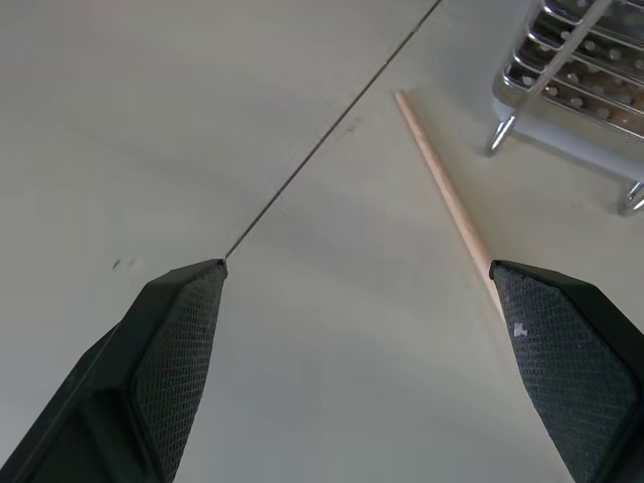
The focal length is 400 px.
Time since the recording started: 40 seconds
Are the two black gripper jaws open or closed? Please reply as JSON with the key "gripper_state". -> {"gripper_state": "open"}
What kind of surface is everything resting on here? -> A smooth, pale grey-white flat surface
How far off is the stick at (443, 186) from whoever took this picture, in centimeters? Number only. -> 16.1
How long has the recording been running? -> The recording has been running for 40 seconds.
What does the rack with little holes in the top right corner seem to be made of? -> Shiny metal
